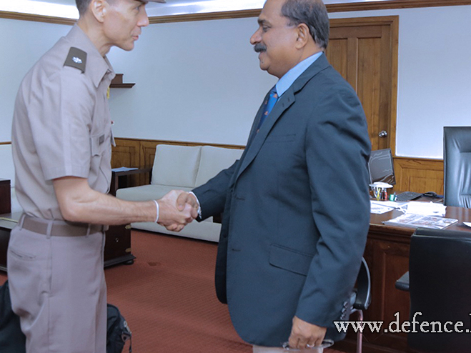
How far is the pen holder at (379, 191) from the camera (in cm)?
411.7
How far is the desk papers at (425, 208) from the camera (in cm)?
370.9
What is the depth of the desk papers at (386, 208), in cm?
377.1
